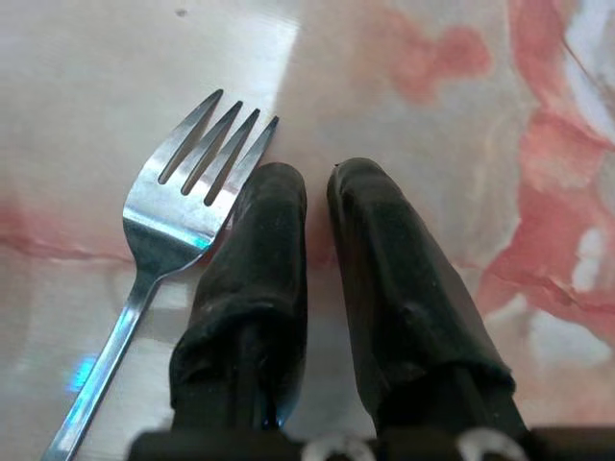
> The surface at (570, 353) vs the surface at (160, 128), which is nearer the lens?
the surface at (160, 128)
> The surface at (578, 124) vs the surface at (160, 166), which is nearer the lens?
the surface at (160, 166)
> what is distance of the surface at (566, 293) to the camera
5.4 inches
